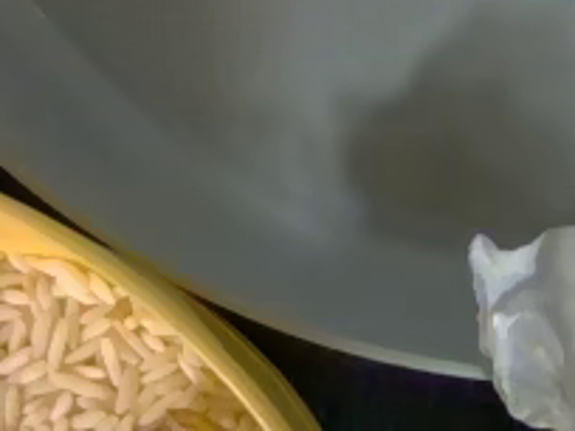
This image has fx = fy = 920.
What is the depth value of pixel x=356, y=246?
11.9 cm
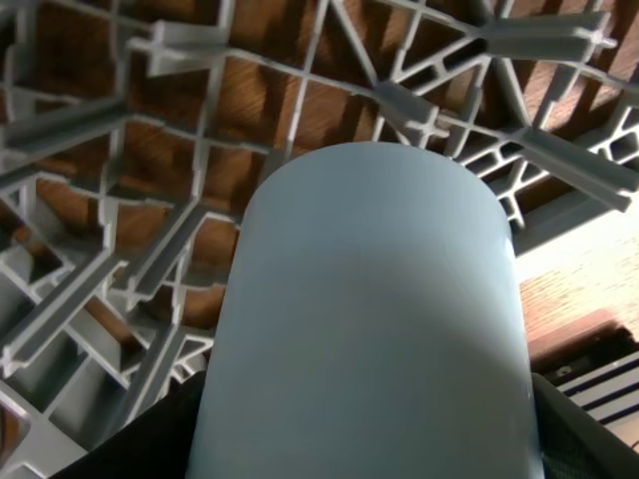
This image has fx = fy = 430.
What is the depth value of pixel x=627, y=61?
19.4 cm
